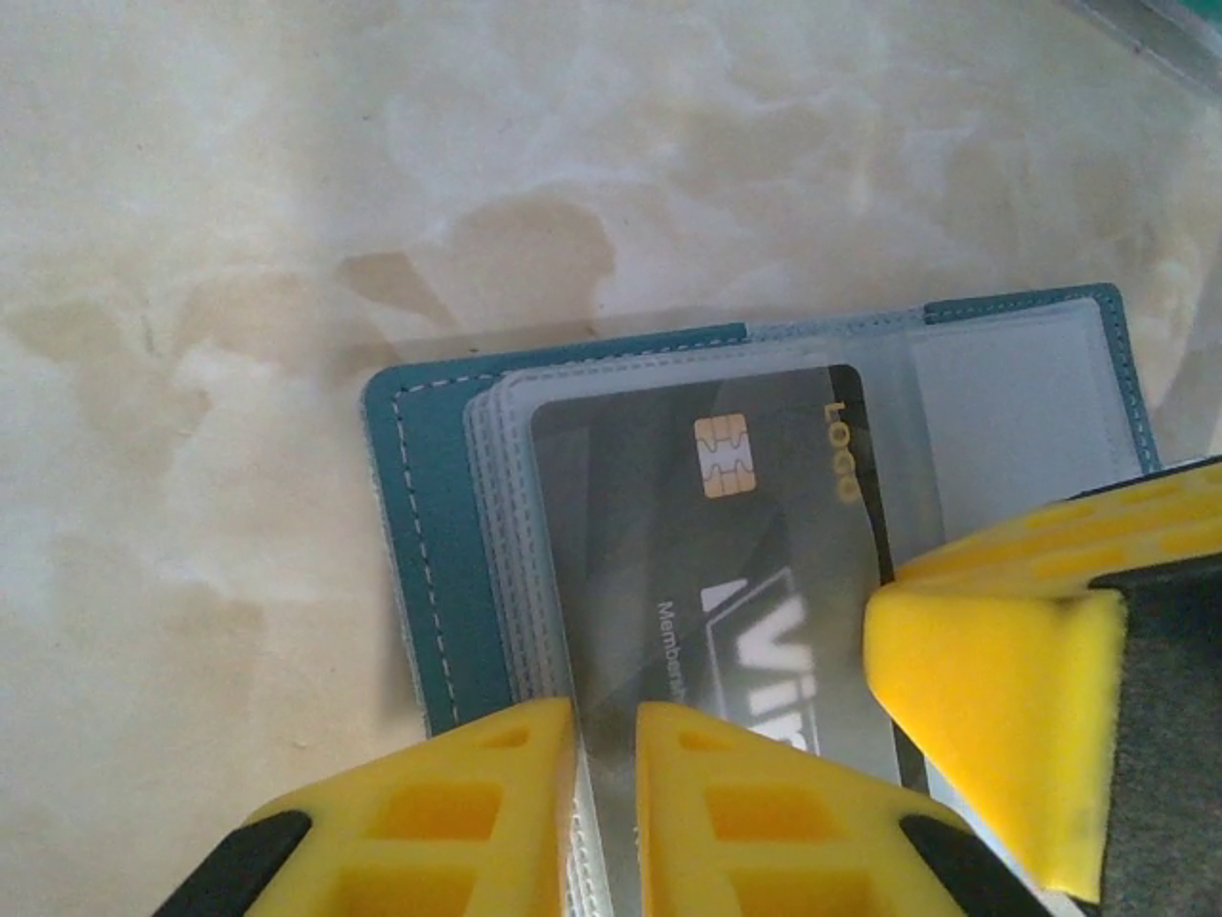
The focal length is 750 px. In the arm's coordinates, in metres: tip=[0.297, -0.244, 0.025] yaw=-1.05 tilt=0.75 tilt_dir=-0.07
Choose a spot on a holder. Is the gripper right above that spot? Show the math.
Holder: at (411, 553)
Where the gripper would land: (599, 736)
Offset right in the image ≈ -0.024 m
Offset up in the image ≈ 0.023 m
Image right, in the arm's axes = (cos(yaw), sin(yaw)) = (cos(-1.05), sin(-1.05)) = (0.498, -0.867)
Image up, in the arm's axes = (-sin(yaw), cos(yaw)) = (0.867, 0.498)
Move = offset right × image right + offset up × image up = -0.024 × (0.498, -0.867) + 0.023 × (0.867, 0.498) = (0.008, 0.032) m
Target = tip + move = (0.297, -0.244) + (0.008, 0.032) = (0.305, -0.212) m
Distance to move = √(0.008² + 0.032²) = 0.033 m
Lined up (within 0.02 m)? 0.033 ≥ 0.02, so no
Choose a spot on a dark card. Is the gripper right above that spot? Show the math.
Dark card: at (648, 553)
Where the gripper would land: (599, 736)
Offset right in the image ≈ 0.006 m
Offset up in the image ≈ 0.023 m
Image right, in the arm's axes = (cos(yaw), sin(yaw)) = (cos(-1.05), sin(-1.05)) = (0.498, -0.867)
Image up, in the arm's axes = (-sin(yaw), cos(yaw)) = (0.867, 0.498)
Move = offset right × image right + offset up × image up = 0.006 × (0.498, -0.867) + 0.023 × (0.867, 0.498) = (0.023, 0.006) m
Target = tip + move = (0.297, -0.244) + (0.023, 0.006) = (0.320, -0.238) m
Distance to move = √(0.023² + 0.006²) = 0.024 m
Lined up (within 0.02 m)? 0.024 ≥ 0.02, so no
